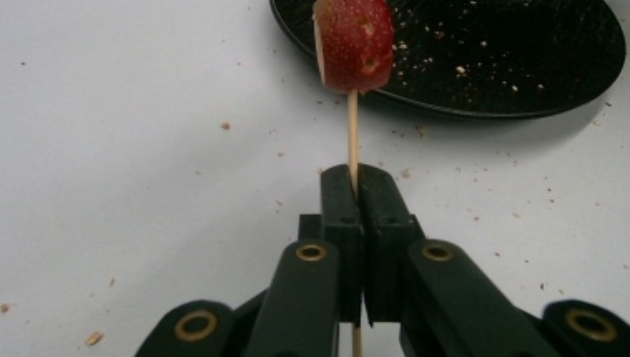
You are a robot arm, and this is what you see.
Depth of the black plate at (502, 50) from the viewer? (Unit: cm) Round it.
21

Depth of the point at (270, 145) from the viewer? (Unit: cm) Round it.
17

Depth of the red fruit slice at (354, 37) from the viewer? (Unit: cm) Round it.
8

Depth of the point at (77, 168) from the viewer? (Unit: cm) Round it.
16

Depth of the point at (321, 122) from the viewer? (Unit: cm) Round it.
18

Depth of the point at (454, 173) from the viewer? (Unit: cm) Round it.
17

